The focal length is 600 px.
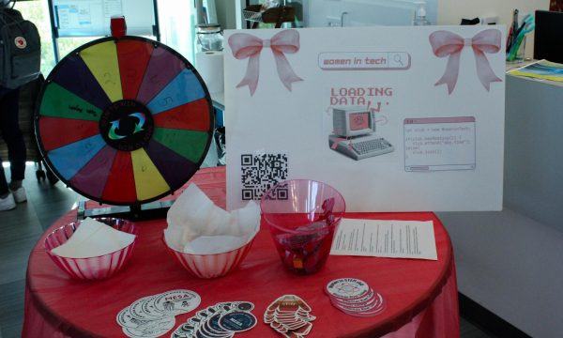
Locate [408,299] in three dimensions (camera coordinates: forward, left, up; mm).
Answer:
(1079, -230, -236)

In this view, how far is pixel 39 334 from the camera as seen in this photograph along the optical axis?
1095 mm

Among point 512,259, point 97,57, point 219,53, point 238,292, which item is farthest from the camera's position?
point 219,53

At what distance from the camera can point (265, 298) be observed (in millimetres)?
1085

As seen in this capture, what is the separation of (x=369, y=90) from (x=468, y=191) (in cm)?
35

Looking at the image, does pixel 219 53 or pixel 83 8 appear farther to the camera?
pixel 83 8

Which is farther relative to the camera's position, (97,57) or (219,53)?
(219,53)

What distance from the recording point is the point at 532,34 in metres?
2.65

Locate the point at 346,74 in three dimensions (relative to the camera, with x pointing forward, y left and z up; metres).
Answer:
(1.43, -0.16, 0.23)

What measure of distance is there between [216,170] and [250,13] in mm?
2006

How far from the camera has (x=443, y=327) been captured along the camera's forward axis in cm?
117

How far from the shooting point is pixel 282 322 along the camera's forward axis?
3.27 feet

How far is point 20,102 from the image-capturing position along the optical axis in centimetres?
371

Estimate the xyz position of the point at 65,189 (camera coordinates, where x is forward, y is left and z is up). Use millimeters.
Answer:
(3863, 1398, -130)

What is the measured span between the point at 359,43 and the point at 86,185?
71cm

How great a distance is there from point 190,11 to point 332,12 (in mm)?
2195

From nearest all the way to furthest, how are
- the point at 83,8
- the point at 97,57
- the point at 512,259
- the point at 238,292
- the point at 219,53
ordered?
1. the point at 238,292
2. the point at 97,57
3. the point at 512,259
4. the point at 219,53
5. the point at 83,8

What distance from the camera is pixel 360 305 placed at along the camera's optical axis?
105 centimetres

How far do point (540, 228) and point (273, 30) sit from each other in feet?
3.73

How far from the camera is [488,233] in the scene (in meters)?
2.15

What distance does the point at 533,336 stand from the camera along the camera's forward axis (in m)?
2.02

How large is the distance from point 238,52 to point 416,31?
0.42 meters
